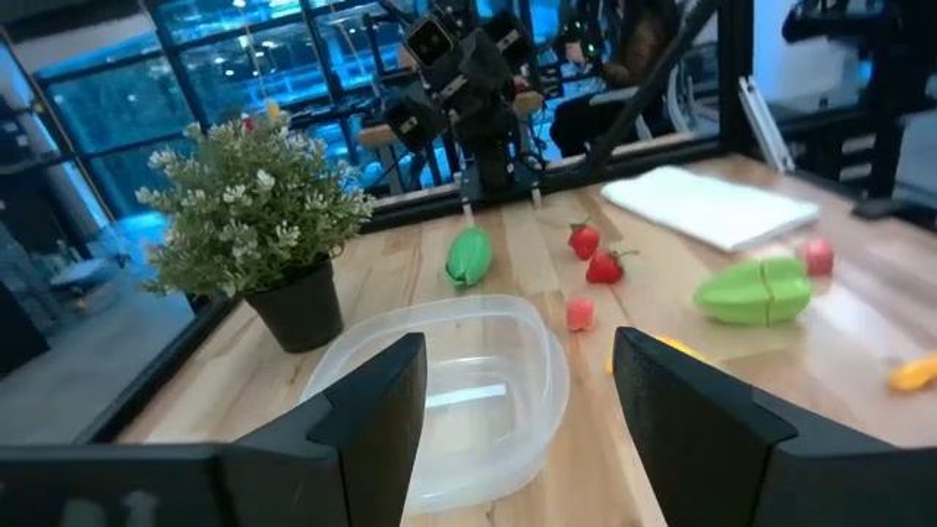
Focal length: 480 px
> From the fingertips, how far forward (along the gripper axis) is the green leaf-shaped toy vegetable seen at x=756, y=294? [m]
0.216 metres
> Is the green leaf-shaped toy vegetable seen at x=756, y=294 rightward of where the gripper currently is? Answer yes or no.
yes
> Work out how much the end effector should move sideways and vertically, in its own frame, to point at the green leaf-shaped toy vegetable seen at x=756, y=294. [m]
right: 0.192 metres / down: 0.078 metres
